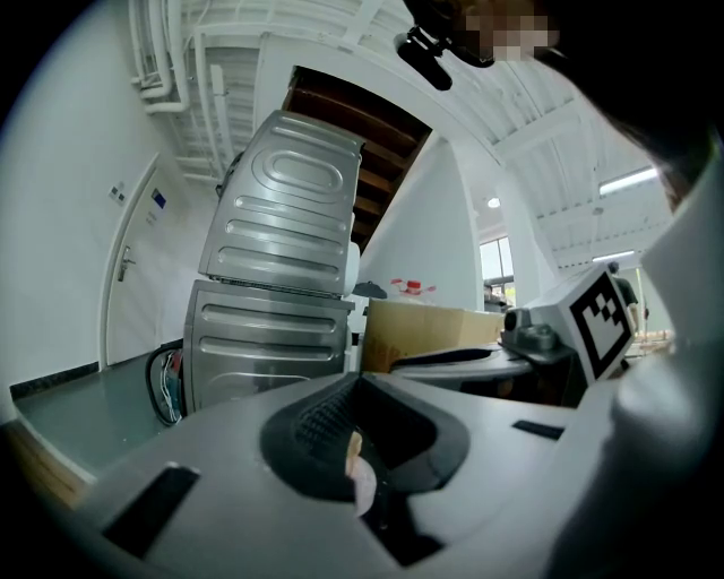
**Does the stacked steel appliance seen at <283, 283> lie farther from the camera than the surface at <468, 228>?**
no

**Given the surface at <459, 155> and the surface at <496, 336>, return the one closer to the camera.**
the surface at <496, 336>

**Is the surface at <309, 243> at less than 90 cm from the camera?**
yes

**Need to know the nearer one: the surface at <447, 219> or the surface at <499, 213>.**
the surface at <447, 219>

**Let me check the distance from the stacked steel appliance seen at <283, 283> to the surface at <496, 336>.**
around 76.2 cm

